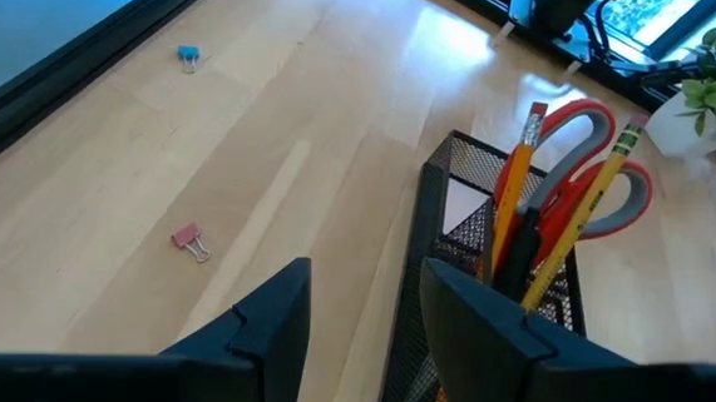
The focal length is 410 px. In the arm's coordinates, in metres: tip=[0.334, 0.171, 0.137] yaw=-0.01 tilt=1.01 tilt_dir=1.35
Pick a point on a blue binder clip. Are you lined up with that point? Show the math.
Blue binder clip: at (188, 56)
Spot straight below the gripper: (268, 388)
Gap right in the image ≈ -0.090 m
Gap up in the image ≈ 0.244 m
Image right, in the arm's axes = (cos(yaw), sin(yaw)) = (cos(-0.01), sin(-0.01)) = (1.000, -0.010)
Image up, in the arm's axes = (-sin(yaw), cos(yaw)) = (0.010, 1.000)
Move = gap right × image right + gap up × image up = -0.090 × (1.000, -0.010) + 0.244 × (0.010, 1.000) = (-0.088, 0.245) m
Goal = tip + move = (0.334, 0.171) + (-0.088, 0.245) = (0.246, 0.416) m
Length of the move = √((-0.088)² + 0.245²) = 0.260 m
Lined up (within 0.02 m)? 0.260 ≥ 0.02, so no
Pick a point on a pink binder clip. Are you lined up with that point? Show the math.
Pink binder clip: at (188, 239)
Spot straight below the gripper: (268, 388)
Gap right in the image ≈ -0.058 m
Gap up in the image ≈ 0.081 m
Image right, in the arm's axes = (cos(yaw), sin(yaw)) = (cos(-0.01), sin(-0.01)) = (1.000, -0.010)
Image up, in the arm's axes = (-sin(yaw), cos(yaw)) = (0.010, 1.000)
Move = gap right × image right + gap up × image up = -0.058 × (1.000, -0.010) + 0.081 × (0.010, 1.000) = (-0.057, 0.082) m
Goal = tip + move = (0.334, 0.171) + (-0.057, 0.082) = (0.277, 0.253) m
Length of the move = √((-0.057)² + 0.082²) = 0.100 m
Lined up (within 0.02 m)? 0.100 ≥ 0.02, so no
